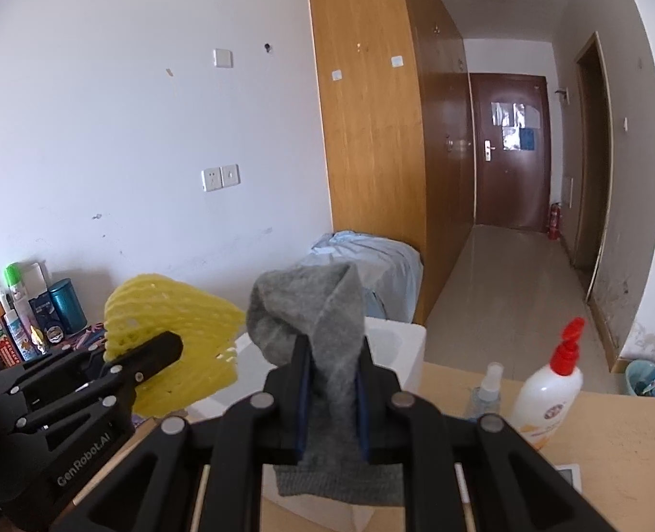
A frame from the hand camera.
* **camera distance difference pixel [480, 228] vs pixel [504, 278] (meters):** 1.24
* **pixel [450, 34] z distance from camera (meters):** 1.93
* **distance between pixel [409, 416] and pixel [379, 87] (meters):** 1.59
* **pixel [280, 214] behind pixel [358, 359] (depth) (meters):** 1.32
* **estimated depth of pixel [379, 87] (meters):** 1.31
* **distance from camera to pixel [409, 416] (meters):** 0.07
